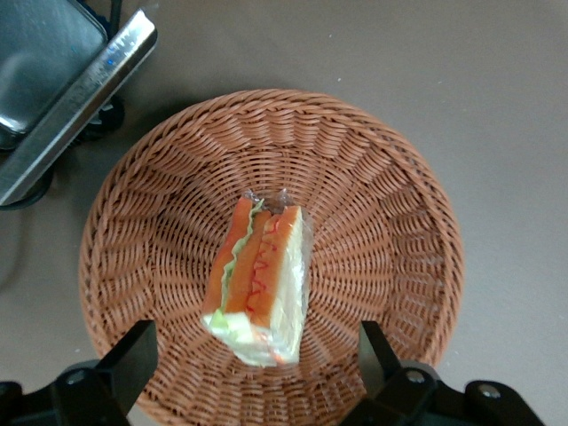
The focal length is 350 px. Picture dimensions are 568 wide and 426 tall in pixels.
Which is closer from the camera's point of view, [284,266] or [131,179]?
[284,266]

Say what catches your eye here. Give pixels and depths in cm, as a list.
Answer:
- sandwich (257,280): 20.2 cm
- metal-edged container (71,98): 21.0 cm
- basket (373,177): 28.4 cm

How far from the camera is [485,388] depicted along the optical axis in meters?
0.097

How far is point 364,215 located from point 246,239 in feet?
0.371

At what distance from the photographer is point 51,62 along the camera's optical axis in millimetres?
232

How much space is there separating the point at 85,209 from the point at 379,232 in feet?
0.847

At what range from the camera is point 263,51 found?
0.940 ft

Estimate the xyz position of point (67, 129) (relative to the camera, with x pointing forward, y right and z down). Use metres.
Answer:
(0.214, -0.137, -0.055)

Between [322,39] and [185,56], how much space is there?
0.115m

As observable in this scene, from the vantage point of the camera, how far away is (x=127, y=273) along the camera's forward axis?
28.2 cm

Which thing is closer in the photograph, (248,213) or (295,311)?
(295,311)

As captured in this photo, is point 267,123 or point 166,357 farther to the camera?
point 166,357

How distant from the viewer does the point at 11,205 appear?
276mm

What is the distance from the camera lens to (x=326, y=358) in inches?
12.50

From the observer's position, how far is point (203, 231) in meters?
0.292

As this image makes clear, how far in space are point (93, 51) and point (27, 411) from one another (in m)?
0.224

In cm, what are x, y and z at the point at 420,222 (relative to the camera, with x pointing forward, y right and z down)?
(27.2, 10.6, 0.4)

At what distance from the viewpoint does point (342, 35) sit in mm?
287
